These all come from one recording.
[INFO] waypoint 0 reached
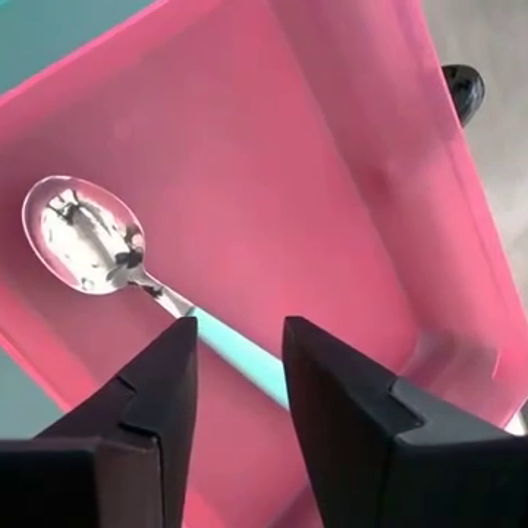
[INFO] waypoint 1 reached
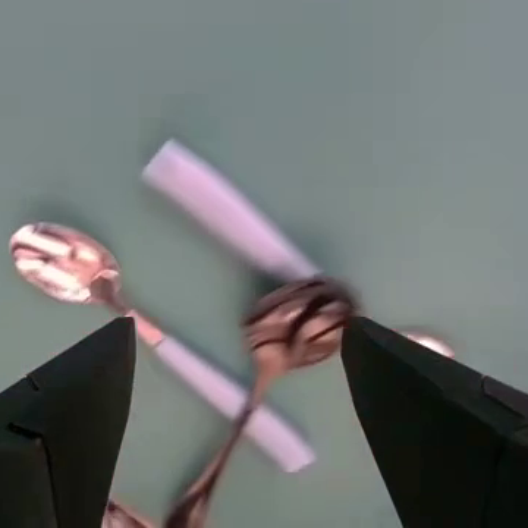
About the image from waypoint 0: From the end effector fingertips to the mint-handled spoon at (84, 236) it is 3.7 inches.
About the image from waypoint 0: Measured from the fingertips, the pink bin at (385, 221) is 7.4 inches away.
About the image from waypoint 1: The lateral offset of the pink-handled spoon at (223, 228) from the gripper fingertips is 0.2 inches left.
